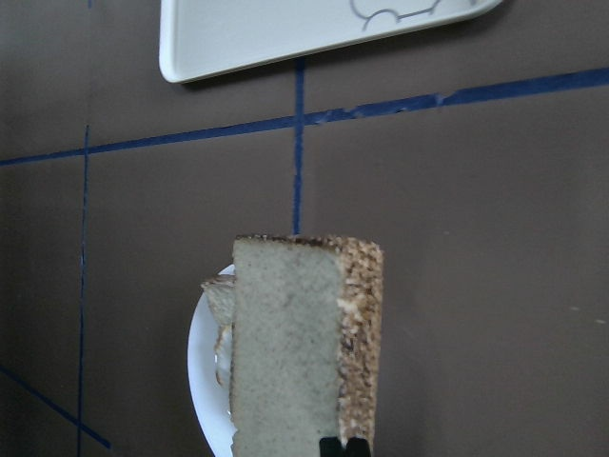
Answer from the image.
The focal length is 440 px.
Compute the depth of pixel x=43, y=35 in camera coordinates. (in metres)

Roughly 0.758m.

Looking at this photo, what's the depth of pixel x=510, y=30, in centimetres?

About 28.1cm.

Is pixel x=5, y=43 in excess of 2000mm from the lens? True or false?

False.

